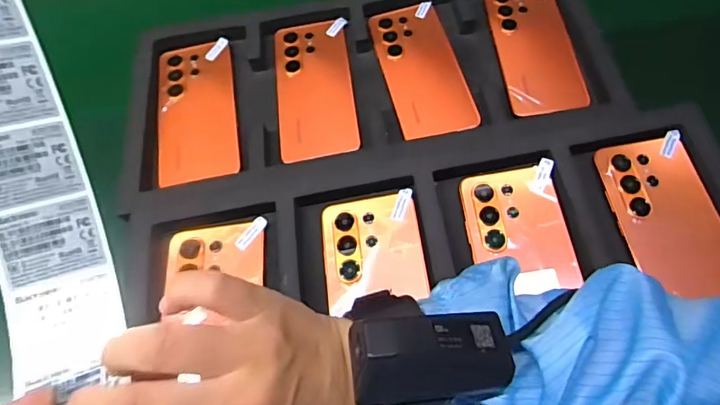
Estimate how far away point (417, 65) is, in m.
0.509
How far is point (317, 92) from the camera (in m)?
0.505
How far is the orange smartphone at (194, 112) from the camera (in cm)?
50.1
